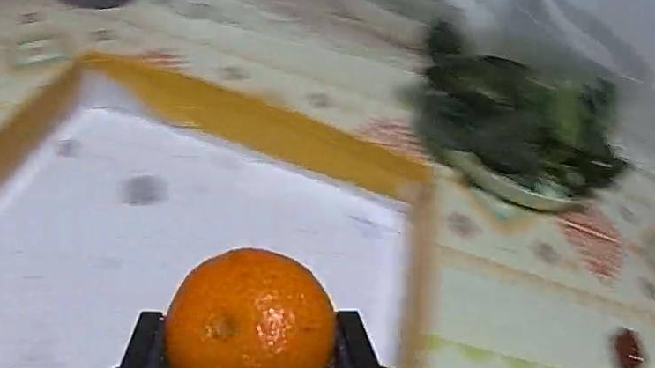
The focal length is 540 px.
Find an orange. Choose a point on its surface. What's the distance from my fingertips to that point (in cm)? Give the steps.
Where the fingertips would meet: pixel (249, 328), depth ≈ 13.1 cm
Orange: pixel (248, 330), depth ≈ 10.0 cm
Ahead = object depth − fingertip depth = 10.0 − 13.1 = -3.1 cm
Right of the fingertips ≈ 0.0 cm
Down from the fingertips ≈ -0.8 cm
Distance = √(ahead² + right² + down²) = √((-3.1)² + 0.0² + (-0.8)²) = 3.2 cm
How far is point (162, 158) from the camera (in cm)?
32.4
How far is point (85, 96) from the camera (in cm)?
33.7
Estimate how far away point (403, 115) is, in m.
0.421
